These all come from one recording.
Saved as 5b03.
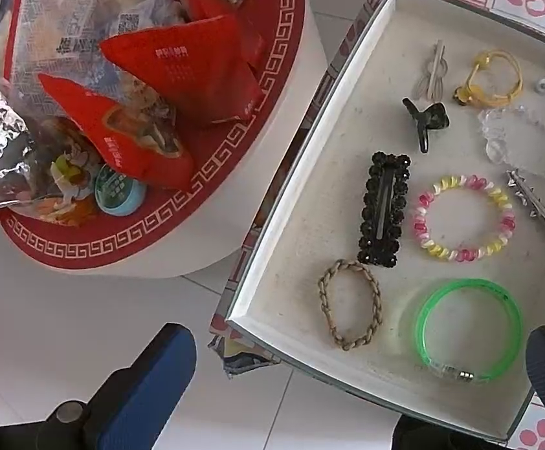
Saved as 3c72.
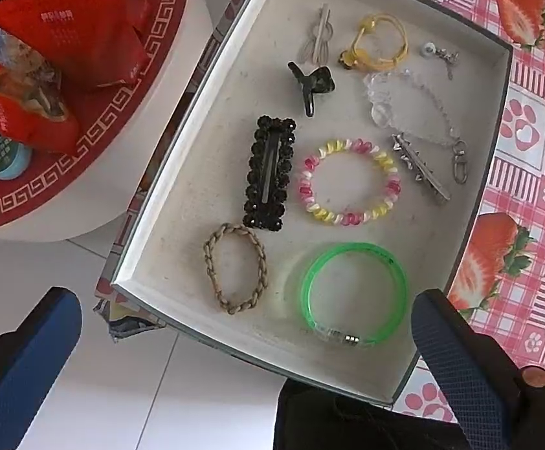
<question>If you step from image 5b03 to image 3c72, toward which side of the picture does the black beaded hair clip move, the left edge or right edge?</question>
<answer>left edge</answer>
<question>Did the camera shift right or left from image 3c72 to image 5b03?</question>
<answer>left</answer>
